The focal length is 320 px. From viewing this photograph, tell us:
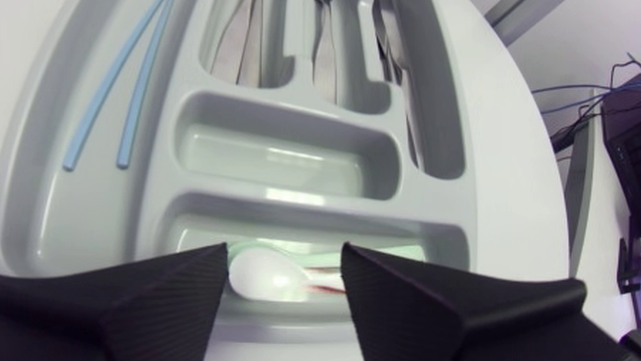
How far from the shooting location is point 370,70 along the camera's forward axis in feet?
0.758

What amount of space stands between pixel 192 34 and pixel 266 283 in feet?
0.463

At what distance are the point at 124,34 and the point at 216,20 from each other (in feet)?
0.232

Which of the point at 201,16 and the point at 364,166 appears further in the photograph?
the point at 364,166

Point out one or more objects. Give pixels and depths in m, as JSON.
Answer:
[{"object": "white spoon", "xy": [266, 273], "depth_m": 0.168}, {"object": "drawer organizer", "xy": [289, 142], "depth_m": 0.190}]

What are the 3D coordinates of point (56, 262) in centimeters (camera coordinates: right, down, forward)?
(-14.0, 4.7, 12.7)

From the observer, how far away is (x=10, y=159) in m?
0.100

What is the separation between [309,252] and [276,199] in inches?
2.05

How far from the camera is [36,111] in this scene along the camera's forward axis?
115 millimetres

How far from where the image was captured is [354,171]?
0.675ft

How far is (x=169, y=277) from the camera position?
0.221ft

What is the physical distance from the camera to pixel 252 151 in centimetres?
18.4

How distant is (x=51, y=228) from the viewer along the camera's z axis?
0.429ft

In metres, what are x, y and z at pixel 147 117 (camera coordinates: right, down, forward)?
(-0.105, -0.038, 0.174)

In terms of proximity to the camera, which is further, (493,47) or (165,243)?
(493,47)

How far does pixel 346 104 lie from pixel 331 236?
0.332 ft

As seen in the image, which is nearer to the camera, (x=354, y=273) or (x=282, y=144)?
(x=354, y=273)

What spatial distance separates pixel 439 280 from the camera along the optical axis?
0.237 feet
